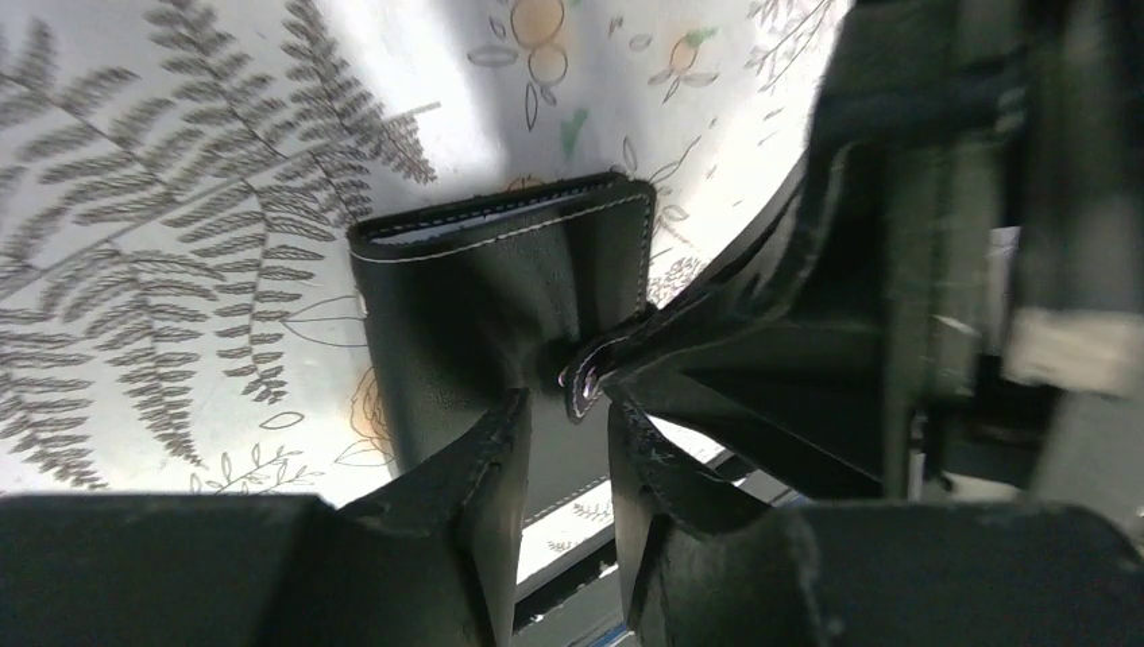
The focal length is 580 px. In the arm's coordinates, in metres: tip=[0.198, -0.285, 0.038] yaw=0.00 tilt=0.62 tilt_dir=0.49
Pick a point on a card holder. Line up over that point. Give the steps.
Card holder: pixel (498, 276)
Spot straight below the gripper: (544, 379)
Error right in the picture ~ -0.011 m
Error up in the picture ~ 0.036 m
Picture right, in the arm's axes = (cos(yaw), sin(yaw)) = (cos(0.00), sin(0.00)) = (1.000, 0.000)
Picture up, in the arm's axes = (-sin(yaw), cos(yaw)) = (0.000, 1.000)
Move = error right * picture right + error up * picture up = -0.011 * (1.000, 0.000) + 0.036 * (0.000, 1.000) = (-0.011, 0.036) m
Target = tip + move = (0.198, -0.285) + (-0.011, 0.036) = (0.187, -0.249) m
Distance to move = sqrt((-0.011)**2 + 0.036**2) = 0.038 m
Already lined up (within 0.02 m)? 0.038 >= 0.02, so no
